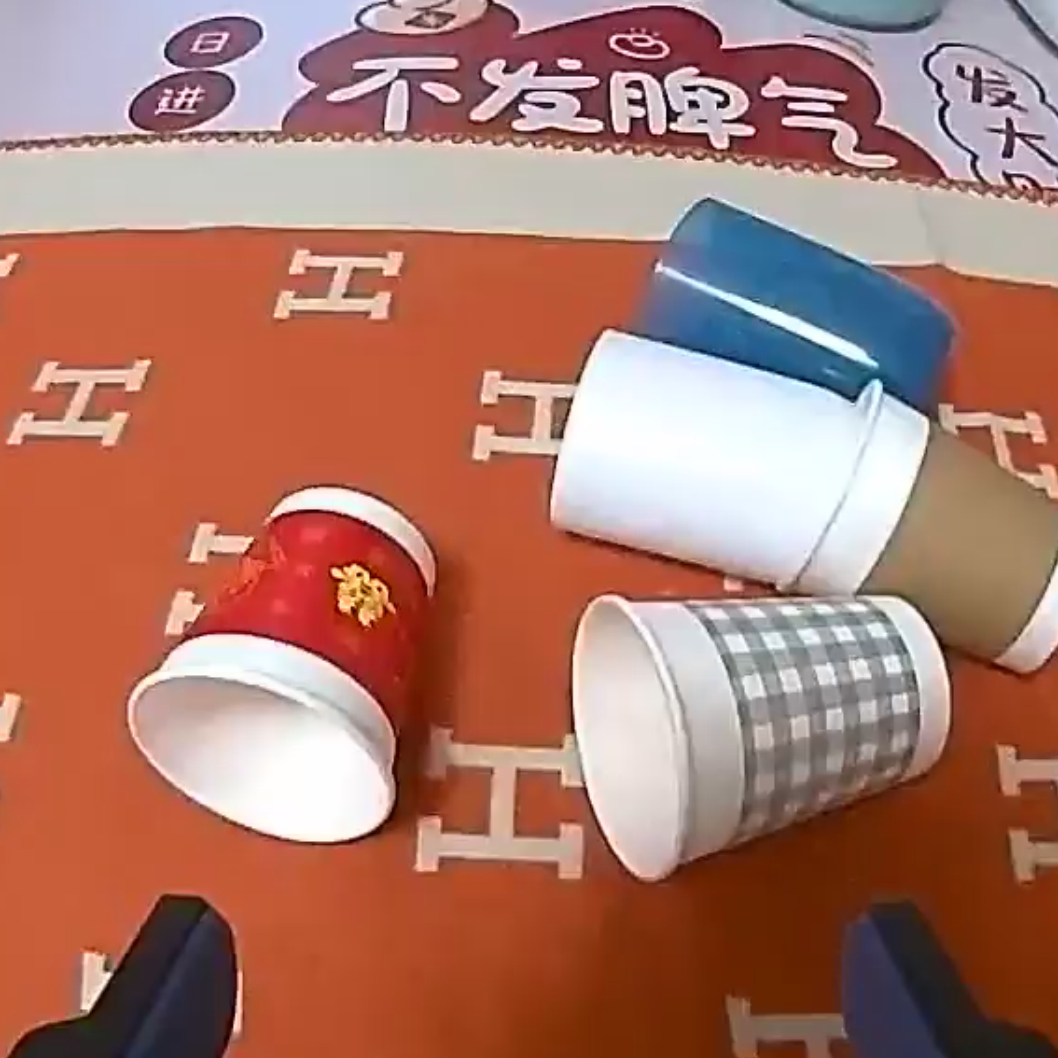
Range to the grey checked cup located at x=771, y=721?
About 28.1 cm from the camera.

Point to a blue cup, then give the depth in cm.
x=799, y=301, 38.5 cm

